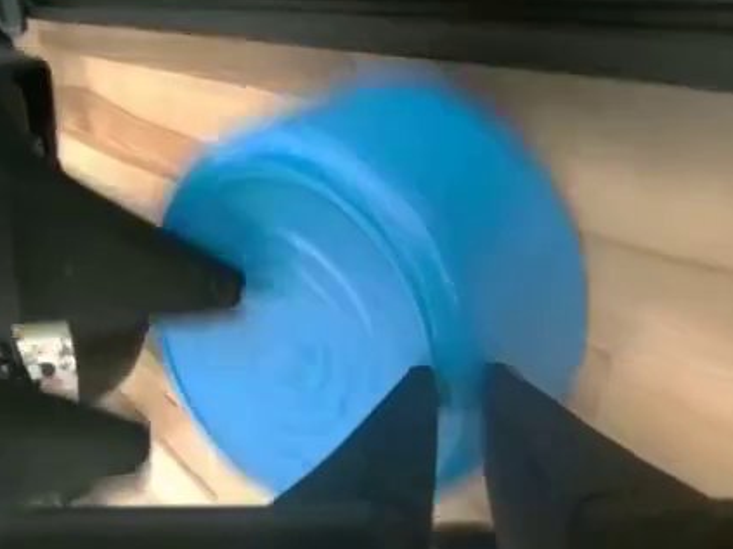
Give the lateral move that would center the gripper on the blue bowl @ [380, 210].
0.015 meters left
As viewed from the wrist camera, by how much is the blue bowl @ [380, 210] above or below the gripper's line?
0.034 meters up
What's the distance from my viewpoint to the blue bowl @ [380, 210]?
approx. 0.102 meters
